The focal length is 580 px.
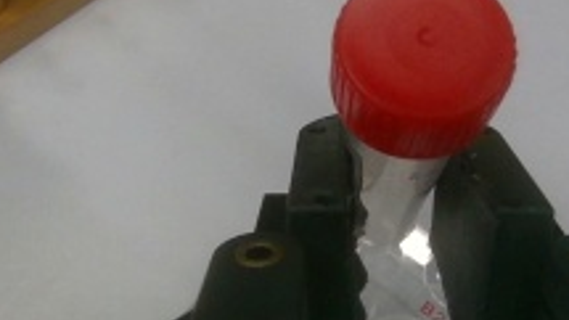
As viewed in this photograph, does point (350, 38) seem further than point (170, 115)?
No

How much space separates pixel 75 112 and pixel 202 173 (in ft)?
0.205

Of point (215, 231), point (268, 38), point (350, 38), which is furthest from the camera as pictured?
point (268, 38)

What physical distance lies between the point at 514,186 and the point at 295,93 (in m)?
0.171

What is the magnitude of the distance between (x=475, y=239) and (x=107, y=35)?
0.735 ft

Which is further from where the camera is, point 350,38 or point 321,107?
point 321,107

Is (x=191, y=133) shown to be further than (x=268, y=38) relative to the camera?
No

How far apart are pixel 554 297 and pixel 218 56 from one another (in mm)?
207

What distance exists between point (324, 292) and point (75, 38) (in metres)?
0.223

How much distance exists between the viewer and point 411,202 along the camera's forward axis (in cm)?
8.1

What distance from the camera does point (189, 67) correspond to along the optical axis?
0.252 m

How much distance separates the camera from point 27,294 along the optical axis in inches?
8.23

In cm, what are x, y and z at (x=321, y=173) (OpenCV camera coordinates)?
(0.5, 0.2, 8.3)

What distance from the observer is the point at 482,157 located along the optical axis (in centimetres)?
8.5

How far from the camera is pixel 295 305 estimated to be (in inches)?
2.46

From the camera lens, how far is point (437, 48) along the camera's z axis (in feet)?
0.167

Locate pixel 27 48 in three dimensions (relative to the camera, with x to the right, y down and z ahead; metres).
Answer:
(-0.113, -0.050, 0.263)

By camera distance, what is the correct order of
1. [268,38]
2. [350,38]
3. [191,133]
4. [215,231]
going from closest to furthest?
[350,38], [215,231], [191,133], [268,38]

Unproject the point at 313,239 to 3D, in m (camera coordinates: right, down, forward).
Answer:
(0.004, 0.010, 0.076)

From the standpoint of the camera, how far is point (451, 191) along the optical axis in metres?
0.087

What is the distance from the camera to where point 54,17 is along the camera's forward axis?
263mm

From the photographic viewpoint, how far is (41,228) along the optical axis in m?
0.221

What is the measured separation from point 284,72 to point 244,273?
187mm
